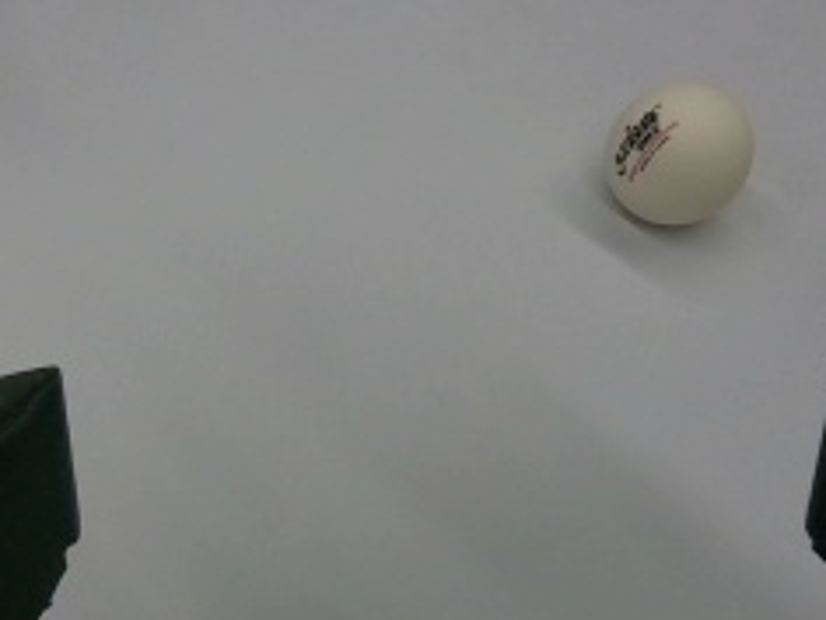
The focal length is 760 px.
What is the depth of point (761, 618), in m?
0.166
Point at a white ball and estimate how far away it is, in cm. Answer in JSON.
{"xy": [680, 152], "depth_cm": 20.1}
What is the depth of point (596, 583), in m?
0.167
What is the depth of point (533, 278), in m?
0.212
